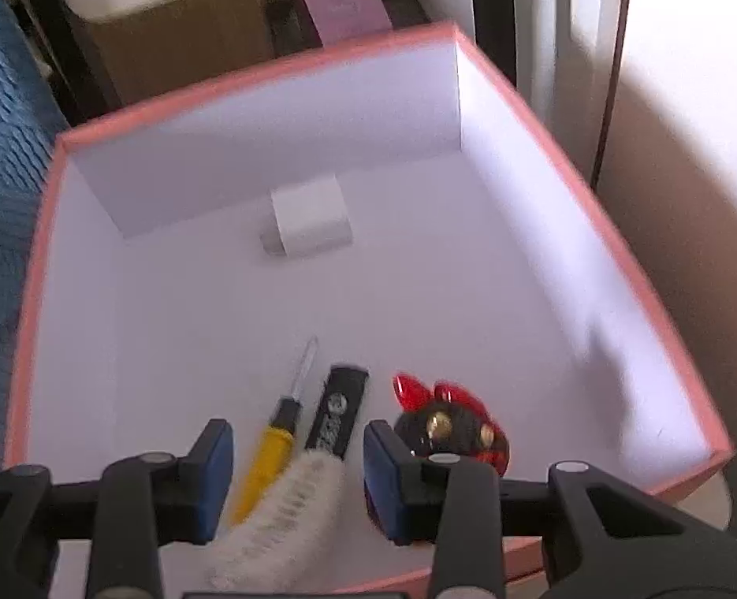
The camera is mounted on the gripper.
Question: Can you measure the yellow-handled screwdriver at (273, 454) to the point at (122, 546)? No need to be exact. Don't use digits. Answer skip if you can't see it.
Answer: Twenty-seven centimetres.

